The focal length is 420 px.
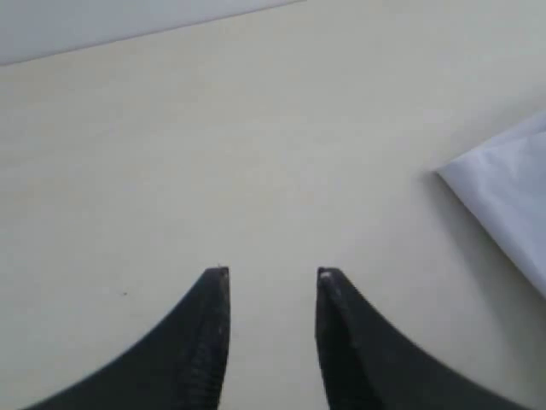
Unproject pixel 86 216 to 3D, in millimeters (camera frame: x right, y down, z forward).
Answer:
(-134, 22, 307)

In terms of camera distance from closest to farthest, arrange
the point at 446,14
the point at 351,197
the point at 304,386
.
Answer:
1. the point at 304,386
2. the point at 351,197
3. the point at 446,14

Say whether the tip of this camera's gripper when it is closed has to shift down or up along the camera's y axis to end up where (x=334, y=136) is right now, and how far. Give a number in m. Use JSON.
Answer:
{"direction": "up", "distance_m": 0.073}

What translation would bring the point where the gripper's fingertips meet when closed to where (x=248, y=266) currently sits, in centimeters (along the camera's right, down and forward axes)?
(-1.8, 2.4, 17.3)

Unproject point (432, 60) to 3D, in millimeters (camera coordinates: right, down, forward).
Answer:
(148, -116, 390)

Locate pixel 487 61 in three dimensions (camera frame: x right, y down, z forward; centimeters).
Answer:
(19.9, -11.4, 39.0)

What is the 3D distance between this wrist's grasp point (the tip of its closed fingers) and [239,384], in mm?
165

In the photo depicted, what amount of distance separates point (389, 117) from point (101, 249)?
0.818ft

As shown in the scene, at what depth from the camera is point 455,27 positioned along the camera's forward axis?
16.18 inches

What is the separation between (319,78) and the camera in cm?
37.7

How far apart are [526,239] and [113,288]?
0.279 m

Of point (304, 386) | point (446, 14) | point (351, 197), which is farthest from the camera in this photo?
point (446, 14)

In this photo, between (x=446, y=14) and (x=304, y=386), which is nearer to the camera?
(x=304, y=386)

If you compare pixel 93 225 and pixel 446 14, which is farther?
pixel 446 14

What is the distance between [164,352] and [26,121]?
0.334 m

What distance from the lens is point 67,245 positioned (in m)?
0.296

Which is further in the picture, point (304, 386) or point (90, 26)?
point (90, 26)

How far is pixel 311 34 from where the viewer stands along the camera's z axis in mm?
402

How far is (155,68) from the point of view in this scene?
0.376 metres

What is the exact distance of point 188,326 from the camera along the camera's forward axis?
8.4 cm

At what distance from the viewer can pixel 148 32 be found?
39.5 cm

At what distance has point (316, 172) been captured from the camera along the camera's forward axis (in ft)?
1.083

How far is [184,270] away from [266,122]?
139 mm

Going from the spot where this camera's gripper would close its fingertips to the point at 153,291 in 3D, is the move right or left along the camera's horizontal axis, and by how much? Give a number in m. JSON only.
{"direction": "left", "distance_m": 0.081}

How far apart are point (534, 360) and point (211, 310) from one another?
10.45 inches

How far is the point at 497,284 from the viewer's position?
0.290 meters

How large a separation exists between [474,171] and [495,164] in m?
0.019
